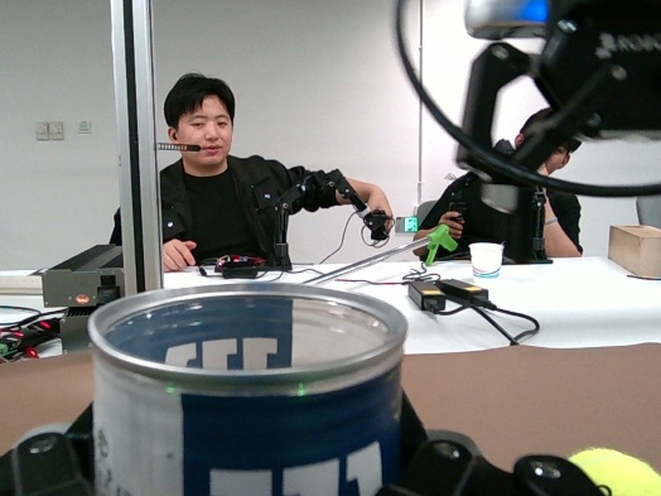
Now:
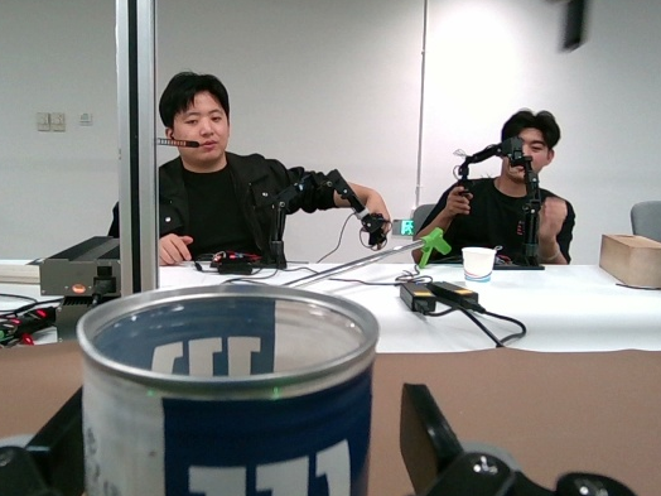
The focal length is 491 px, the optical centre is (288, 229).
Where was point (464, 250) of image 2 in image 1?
[472, 246]
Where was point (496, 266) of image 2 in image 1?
[504, 262]
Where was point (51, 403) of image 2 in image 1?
[57, 418]
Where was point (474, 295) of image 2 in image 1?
[484, 292]
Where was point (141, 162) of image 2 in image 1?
[142, 167]
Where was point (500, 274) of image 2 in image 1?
[508, 269]
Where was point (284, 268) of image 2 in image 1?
[289, 270]
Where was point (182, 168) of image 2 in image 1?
[183, 172]
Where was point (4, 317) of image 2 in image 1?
[7, 330]
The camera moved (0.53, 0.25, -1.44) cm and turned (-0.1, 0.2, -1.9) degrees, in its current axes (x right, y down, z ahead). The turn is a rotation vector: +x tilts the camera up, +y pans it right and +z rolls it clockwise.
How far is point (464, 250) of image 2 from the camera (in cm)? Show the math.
Same point in image 1: (472, 246)
Lens distortion: small
Without the rotation = (472, 246) rotated by (0.1, -0.2, 1.9) degrees = (469, 251)
Parallax in x = 469 - 464 = 5 px, too small to triangulate
Estimated depth ≈ 109.5 cm
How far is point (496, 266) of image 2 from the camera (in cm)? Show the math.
Same point in image 1: (504, 262)
Lens distortion: small
Without the rotation = (504, 262) rotated by (0.1, -0.2, 1.9) degrees = (501, 268)
Parallax in x = 501 - 496 = 5 px, too small to triangulate
Estimated depth ≈ 128.3 cm
